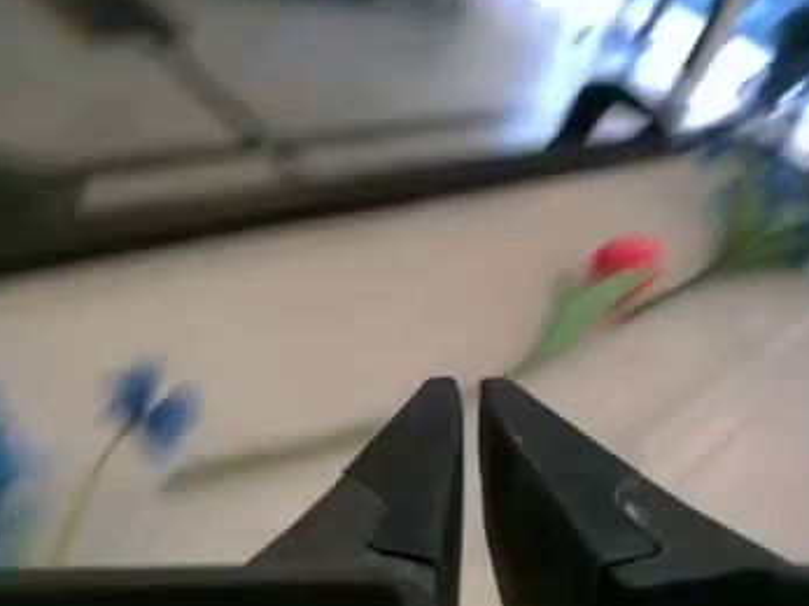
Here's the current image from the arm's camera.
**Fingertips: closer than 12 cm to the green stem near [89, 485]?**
no

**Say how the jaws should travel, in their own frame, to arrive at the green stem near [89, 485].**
11.7 cm left, 9.9 cm down, 12.4 cm forward

